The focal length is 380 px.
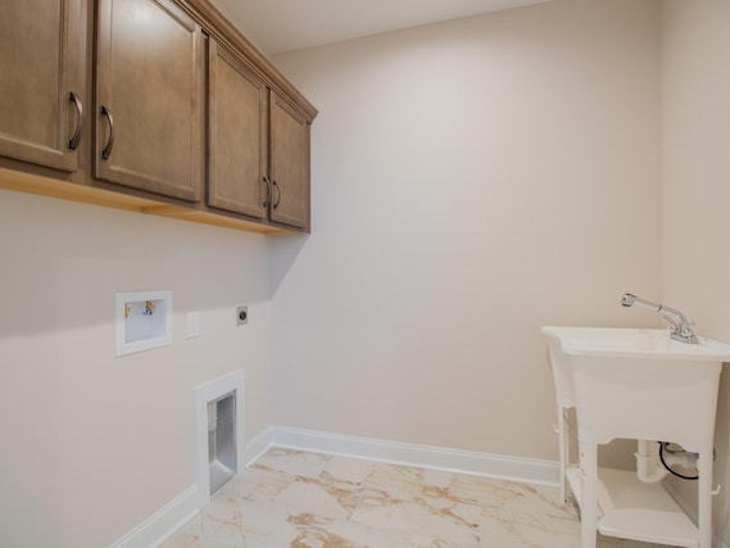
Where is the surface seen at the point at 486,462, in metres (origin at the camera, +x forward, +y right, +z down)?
(2.20, 0.71, 1.10)

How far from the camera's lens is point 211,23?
153 cm

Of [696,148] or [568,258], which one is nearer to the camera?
[696,148]

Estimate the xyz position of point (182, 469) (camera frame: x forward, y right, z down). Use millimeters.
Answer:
(1780, -869, 929)

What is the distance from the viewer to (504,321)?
7.19 ft

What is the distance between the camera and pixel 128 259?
1523 millimetres

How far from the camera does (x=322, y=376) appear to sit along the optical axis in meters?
2.51

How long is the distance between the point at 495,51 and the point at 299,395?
2.46 m

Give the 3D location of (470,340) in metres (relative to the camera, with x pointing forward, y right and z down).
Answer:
(2.25, 0.62, 0.40)

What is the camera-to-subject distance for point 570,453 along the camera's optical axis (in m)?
2.15

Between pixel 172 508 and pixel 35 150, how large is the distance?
1.58 m

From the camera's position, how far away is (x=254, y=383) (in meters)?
2.41

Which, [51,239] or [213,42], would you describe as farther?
[213,42]

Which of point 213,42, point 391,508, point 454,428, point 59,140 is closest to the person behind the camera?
point 59,140

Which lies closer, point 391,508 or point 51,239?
point 51,239

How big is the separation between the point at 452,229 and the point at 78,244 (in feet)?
5.94

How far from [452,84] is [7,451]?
2578 mm

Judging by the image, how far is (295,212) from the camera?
2.31 meters

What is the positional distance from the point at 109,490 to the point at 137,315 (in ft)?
2.23

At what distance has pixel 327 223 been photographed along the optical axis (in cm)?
249

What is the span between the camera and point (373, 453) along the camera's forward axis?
2.39 metres

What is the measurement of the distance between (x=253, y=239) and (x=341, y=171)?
2.37 feet

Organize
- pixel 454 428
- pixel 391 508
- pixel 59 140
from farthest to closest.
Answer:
pixel 454 428
pixel 391 508
pixel 59 140
